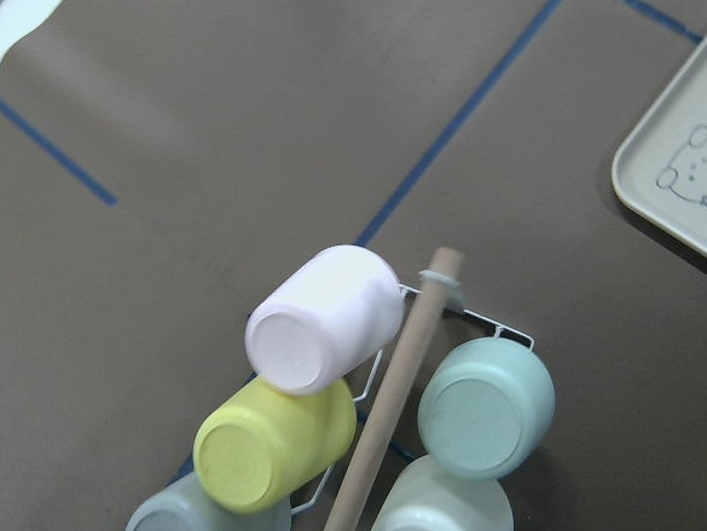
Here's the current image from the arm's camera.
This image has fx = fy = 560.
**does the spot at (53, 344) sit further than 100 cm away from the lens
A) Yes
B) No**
B

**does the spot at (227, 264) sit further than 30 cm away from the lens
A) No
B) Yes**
B

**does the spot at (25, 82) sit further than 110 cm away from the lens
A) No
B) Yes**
A

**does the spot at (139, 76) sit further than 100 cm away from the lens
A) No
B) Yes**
A

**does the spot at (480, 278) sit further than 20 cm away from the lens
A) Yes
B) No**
A

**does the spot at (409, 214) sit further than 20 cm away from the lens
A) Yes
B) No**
A

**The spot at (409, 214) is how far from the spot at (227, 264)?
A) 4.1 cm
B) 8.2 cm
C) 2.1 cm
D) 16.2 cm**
D

